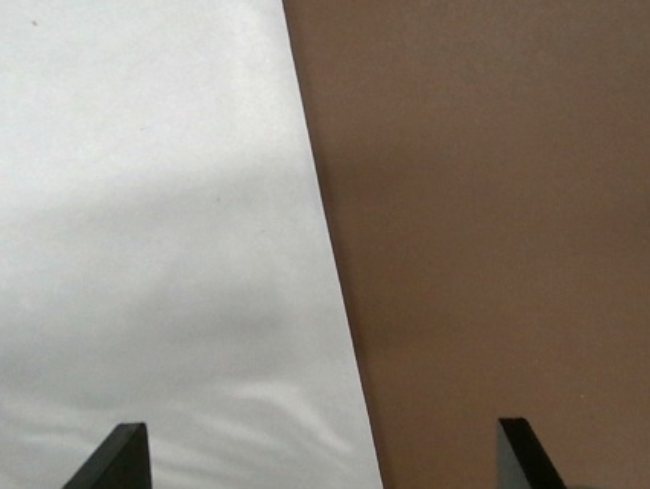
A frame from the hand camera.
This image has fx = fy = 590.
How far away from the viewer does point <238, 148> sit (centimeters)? Approximately 34.6 centimeters.
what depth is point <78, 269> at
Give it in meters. The camera is 0.376 meters from point <78, 269>.
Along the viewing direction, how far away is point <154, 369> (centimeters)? Somewhere near 38.6 centimeters.
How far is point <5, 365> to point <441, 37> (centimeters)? Just about 34.2 centimeters.
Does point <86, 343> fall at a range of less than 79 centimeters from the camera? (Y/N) Y
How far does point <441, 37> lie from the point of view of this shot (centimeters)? Point <441, 37> sits about 31.9 centimeters away.
